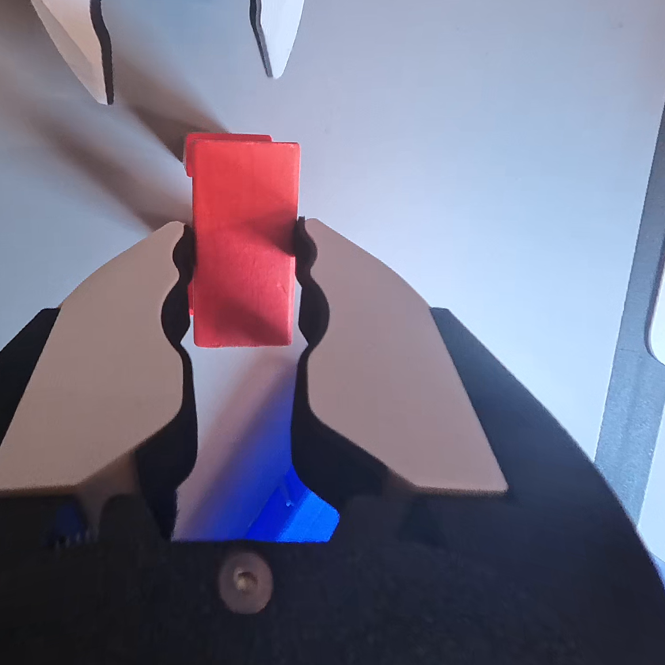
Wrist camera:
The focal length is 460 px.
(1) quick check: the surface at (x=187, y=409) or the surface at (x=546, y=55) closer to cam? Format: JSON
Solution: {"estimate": "surface at (x=187, y=409)"}
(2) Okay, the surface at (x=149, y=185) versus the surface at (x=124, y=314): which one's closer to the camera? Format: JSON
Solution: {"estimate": "surface at (x=124, y=314)"}
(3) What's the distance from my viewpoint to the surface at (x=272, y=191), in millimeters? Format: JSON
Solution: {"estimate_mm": 124}
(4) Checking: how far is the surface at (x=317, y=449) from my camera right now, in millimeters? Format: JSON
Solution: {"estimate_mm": 76}
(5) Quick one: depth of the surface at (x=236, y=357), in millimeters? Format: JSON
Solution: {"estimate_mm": 272}
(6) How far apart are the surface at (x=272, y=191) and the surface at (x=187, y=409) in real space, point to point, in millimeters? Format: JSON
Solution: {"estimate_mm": 72}
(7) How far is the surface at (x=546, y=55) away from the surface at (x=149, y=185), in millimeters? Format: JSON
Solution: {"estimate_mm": 229}
